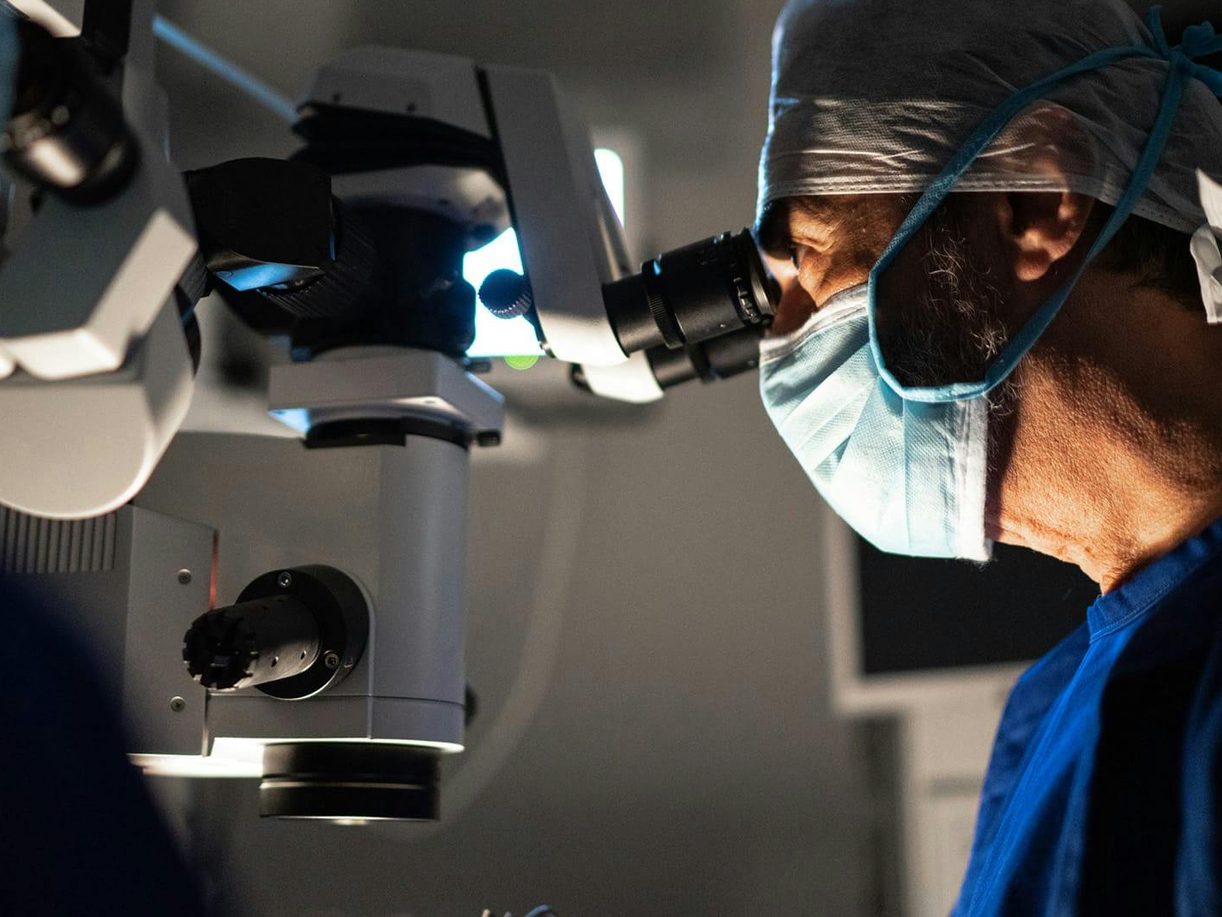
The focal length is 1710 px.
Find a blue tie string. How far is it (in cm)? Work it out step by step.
Location: (1122, 210)
Endpoints: (882, 378), (1205, 22)
Span in the image = √((1205 - 882)² + (378 - 22)²) = 481 px
True span ≈ 21.4 cm
Depth = focal length · true span / span in the image = 1710 · 21.4 / 481 = 76.1 cm
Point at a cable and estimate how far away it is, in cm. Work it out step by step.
Location: (225, 69)
Endpoints: (154, 22), (296, 117)
Span in the image = √((296 - 154)² + (117 - 22)²) = 171 px
True span ≈ 9.2 cm
Depth = focal length · true span / span in the image = 1710 · 9.2 / 171 = 92.0 cm
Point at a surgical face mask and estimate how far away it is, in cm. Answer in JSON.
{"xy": [948, 426], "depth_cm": 77.4}
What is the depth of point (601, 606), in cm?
132.3
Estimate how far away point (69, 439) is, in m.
0.529
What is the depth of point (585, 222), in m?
0.757
